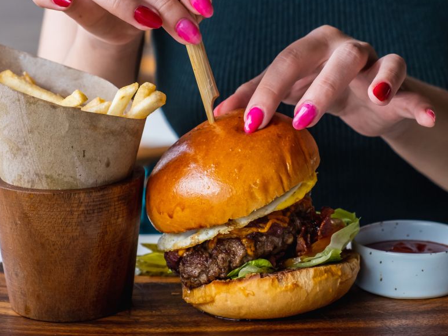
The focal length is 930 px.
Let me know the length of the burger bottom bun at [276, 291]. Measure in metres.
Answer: 0.101 metres
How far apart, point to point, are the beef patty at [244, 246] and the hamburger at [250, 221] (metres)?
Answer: 0.016 metres
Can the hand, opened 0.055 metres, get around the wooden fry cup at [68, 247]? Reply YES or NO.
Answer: NO
